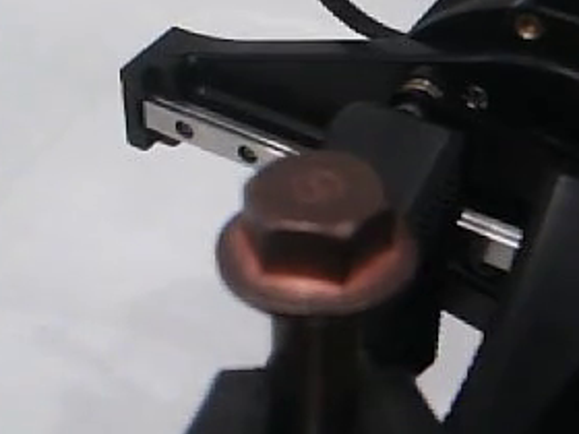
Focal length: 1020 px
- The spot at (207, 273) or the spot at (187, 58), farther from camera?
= spot at (207, 273)
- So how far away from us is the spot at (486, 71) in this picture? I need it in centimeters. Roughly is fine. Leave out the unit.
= 17
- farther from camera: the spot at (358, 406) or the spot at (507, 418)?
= spot at (507, 418)
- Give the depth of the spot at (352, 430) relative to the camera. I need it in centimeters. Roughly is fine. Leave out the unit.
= 11
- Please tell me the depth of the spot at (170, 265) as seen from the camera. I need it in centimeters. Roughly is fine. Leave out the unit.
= 49
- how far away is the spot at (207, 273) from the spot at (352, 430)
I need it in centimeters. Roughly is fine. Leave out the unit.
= 39
